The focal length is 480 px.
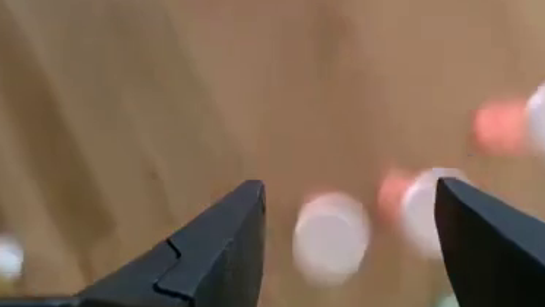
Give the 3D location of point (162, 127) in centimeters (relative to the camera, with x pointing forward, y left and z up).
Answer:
(37.7, 8.5, 2.1)

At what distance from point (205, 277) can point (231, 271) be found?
0.039ft

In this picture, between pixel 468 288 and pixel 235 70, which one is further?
pixel 235 70

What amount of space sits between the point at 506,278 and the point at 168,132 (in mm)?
327

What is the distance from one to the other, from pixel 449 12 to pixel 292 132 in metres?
0.148

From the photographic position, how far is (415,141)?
369 mm

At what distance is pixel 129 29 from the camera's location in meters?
0.377

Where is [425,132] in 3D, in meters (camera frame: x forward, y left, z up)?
(0.356, -0.119, 0.016)

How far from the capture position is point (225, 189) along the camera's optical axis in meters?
0.378

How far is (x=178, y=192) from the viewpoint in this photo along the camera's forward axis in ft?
1.238

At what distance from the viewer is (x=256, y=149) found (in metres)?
0.378

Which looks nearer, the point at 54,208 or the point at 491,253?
the point at 491,253

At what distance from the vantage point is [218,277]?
0.069m

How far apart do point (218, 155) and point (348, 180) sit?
0.105m

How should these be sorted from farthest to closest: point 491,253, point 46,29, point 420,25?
point 46,29, point 420,25, point 491,253

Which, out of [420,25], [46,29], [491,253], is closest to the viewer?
[491,253]

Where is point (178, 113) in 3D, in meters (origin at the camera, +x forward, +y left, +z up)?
(0.377, 0.073, 0.032)

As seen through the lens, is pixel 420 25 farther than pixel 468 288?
Yes

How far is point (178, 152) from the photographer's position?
0.377 meters

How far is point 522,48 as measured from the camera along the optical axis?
0.306 meters

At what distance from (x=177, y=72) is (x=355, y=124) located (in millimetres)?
148

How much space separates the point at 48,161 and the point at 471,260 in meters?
0.356

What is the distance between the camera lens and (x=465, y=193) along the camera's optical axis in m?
0.094
